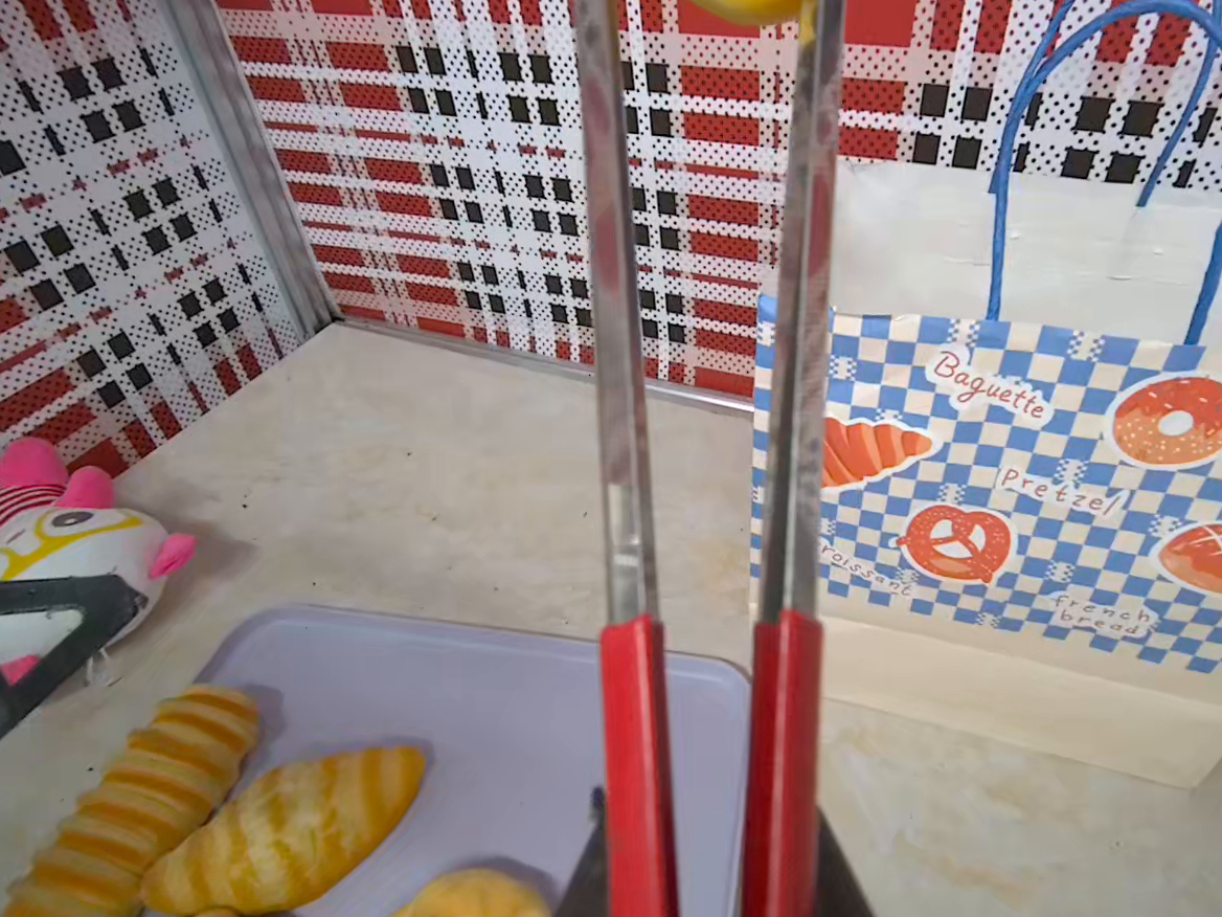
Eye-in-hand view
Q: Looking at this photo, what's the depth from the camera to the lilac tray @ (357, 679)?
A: The lilac tray @ (357, 679) sits about 48.5 centimeters away.
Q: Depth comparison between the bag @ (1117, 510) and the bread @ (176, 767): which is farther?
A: Farther: the bread
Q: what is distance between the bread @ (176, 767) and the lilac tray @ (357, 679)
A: roughly 10.6 centimeters
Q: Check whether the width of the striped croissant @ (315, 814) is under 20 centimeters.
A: Yes
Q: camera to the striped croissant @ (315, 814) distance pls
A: The camera is 37.9 centimeters from the striped croissant @ (315, 814).
